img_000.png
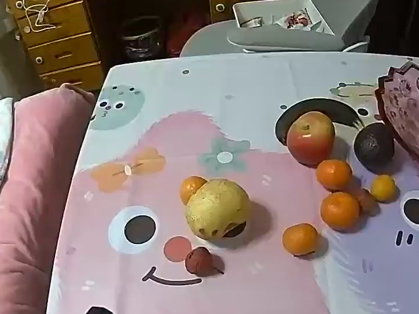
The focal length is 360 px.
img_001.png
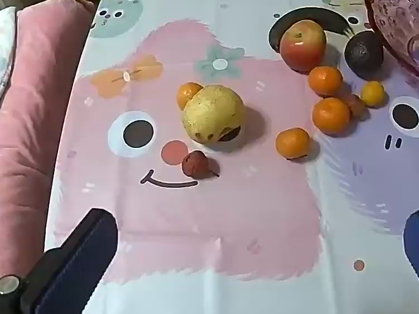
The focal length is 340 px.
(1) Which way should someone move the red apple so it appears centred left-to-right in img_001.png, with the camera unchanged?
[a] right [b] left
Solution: b
